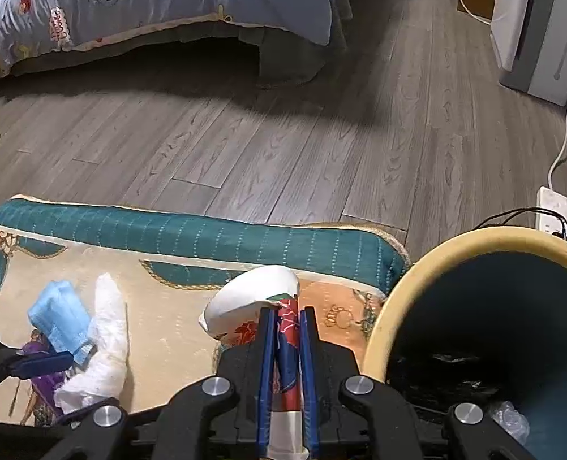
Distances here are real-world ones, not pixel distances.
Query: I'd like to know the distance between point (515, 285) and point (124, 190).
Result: 0.718 m
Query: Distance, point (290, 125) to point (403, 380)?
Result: 0.578 m
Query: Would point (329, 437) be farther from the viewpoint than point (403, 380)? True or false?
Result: false
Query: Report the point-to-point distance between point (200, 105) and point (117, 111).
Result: 0.270 m
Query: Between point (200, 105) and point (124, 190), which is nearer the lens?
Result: point (124, 190)
